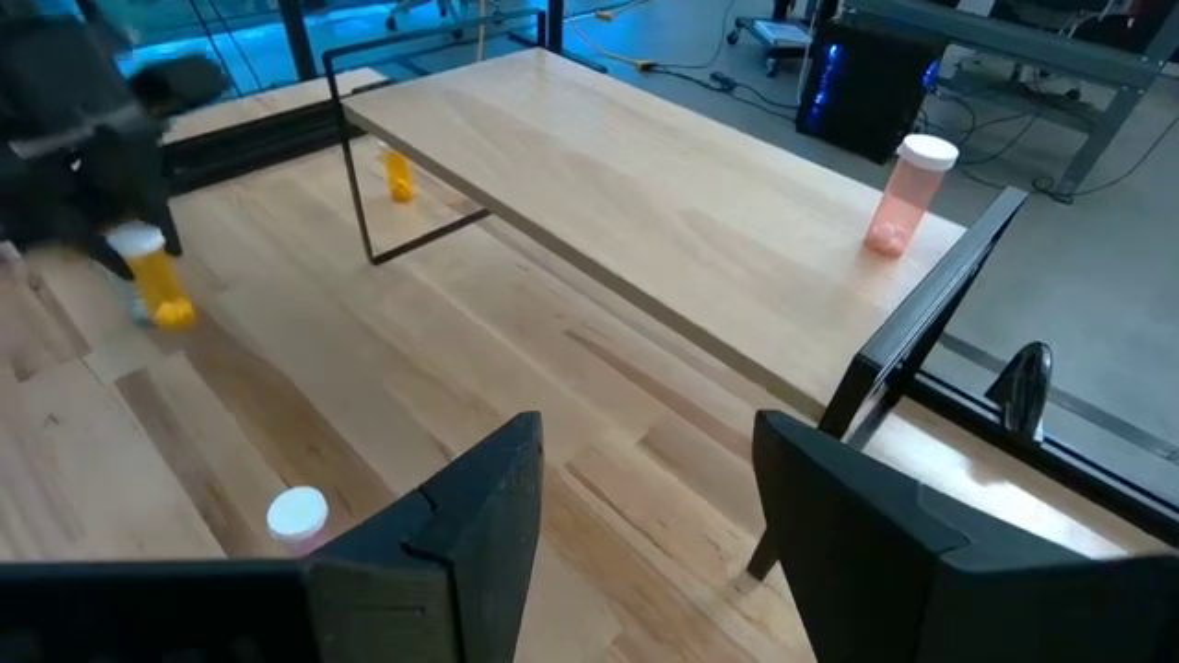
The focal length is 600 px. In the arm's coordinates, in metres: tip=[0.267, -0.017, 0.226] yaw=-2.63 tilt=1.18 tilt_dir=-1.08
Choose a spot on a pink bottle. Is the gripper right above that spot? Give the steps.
Pink bottle: pixel (927, 153)
Going straight down, the gripper lands: below the image
Error right in the image ≈ 0.154 m
Error up in the image ≈ 0.211 m
Image right, in the arm's axes = (cos(yaw), sin(yaw)) = (cos(-2.63), sin(-2.63)) = (-0.872, -0.490)
Image up, in the arm's axes = (-sin(yaw), cos(yaw)) = (0.490, -0.872)
Move = error right * image right + error up * image up = 0.154 * (-0.872, -0.490) + 0.211 * (0.490, -0.872) = (-0.031, -0.259) m
New position = tip + move = (0.267, -0.017) + (-0.031, -0.259) = (0.236, -0.276) m
Distance to move = sqrt((-0.031)^2 + (-0.259)^2) = 0.261 m
Lined up (within 0.02 m)? 0.261 >= 0.02, so no
